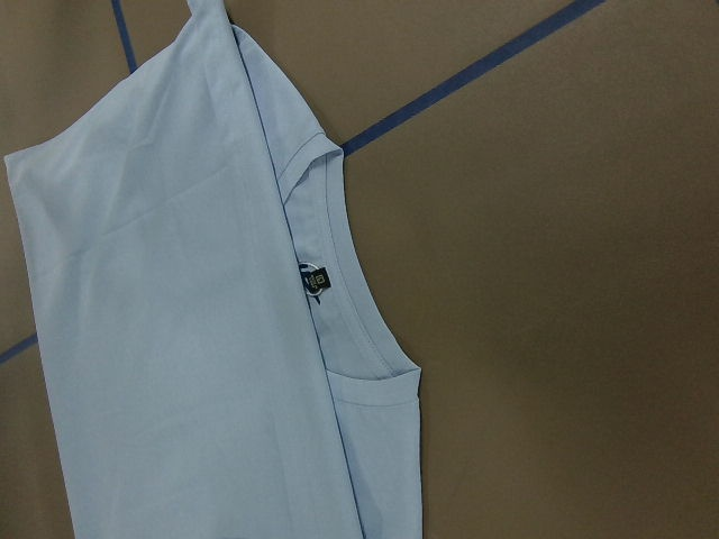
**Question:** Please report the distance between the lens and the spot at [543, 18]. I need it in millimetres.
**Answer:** Approx. 309 millimetres.

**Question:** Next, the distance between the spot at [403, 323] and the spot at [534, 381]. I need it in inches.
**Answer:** Approx. 3.4 inches.

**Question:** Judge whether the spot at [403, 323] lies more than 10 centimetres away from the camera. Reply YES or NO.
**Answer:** YES.

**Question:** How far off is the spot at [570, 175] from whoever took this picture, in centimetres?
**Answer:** Approx. 29.6 centimetres.

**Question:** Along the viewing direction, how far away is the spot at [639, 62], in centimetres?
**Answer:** Approx. 28.4 centimetres.

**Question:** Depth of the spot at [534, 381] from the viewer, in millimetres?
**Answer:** Approx. 297 millimetres.

